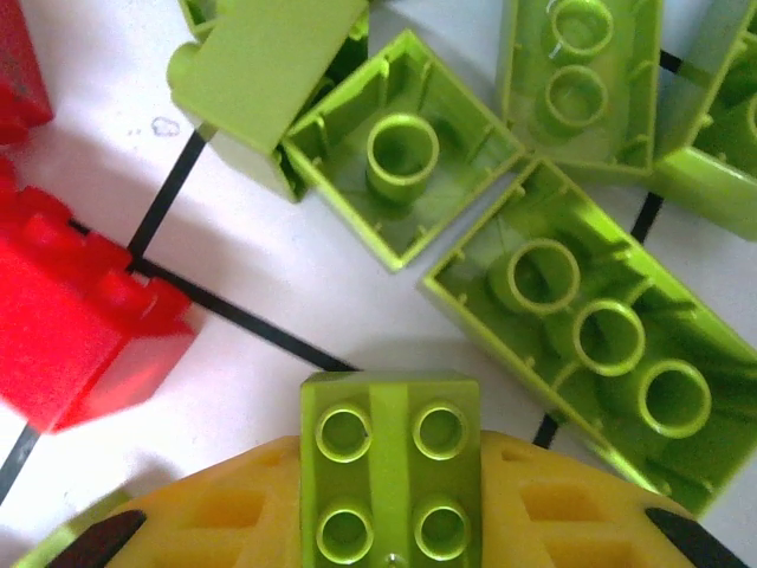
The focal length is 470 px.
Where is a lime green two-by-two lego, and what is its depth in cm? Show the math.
Pixel: (390, 468)
Edge pixels: (301, 469), (480, 469)
Size in the image = 480 - 301 = 179 px
Physical size: about 3.0 cm
Depth = focal length * physical size / size in the image = 470 * 3.0 / 179 = 7.9 cm
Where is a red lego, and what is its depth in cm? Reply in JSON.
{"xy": [71, 320], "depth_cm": 7.2}
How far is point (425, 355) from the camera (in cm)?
10.4
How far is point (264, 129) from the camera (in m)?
0.075
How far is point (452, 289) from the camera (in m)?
0.096
